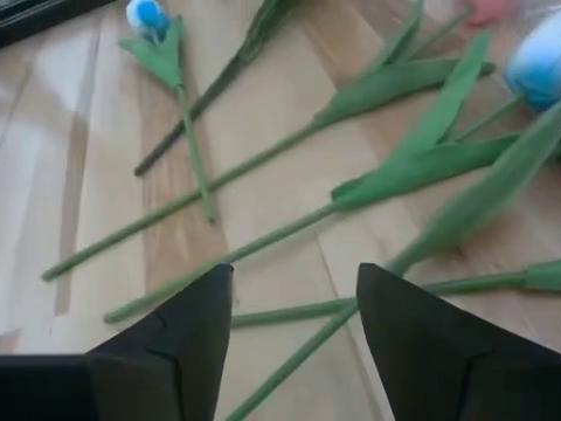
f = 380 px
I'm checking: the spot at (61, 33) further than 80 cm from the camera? No
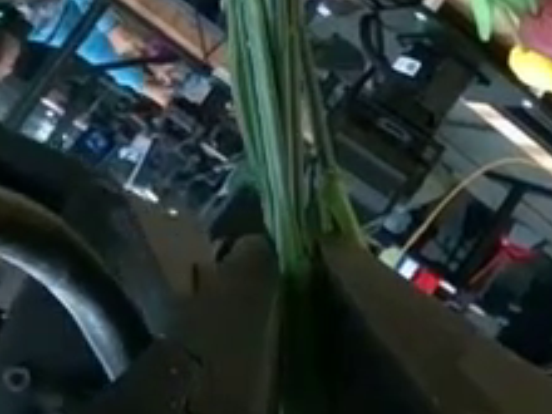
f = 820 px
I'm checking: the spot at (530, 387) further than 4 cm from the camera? Yes
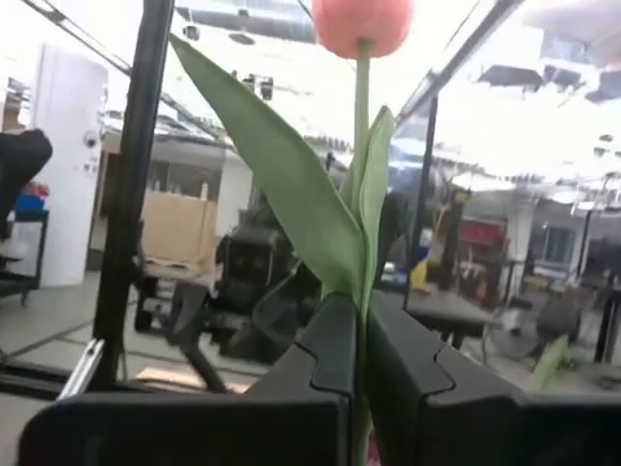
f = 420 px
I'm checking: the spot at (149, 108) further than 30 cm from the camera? Yes
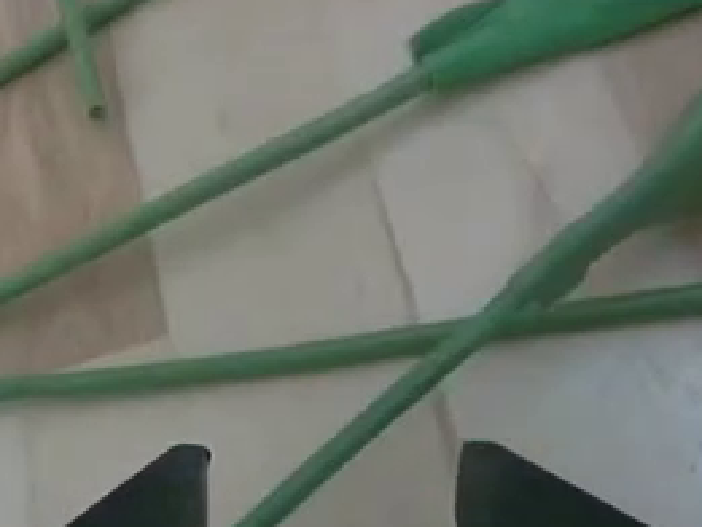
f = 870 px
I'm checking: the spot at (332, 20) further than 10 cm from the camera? Yes
